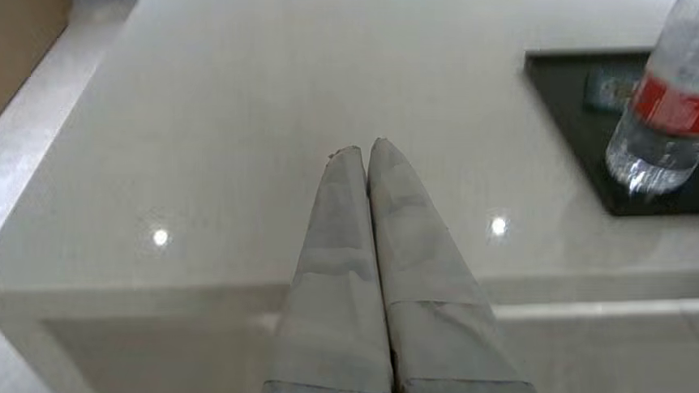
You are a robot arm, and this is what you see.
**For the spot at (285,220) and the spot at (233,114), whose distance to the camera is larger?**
the spot at (233,114)

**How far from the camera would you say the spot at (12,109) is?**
1899 millimetres

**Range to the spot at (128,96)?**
558 millimetres

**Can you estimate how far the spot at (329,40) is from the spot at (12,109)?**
1779 millimetres

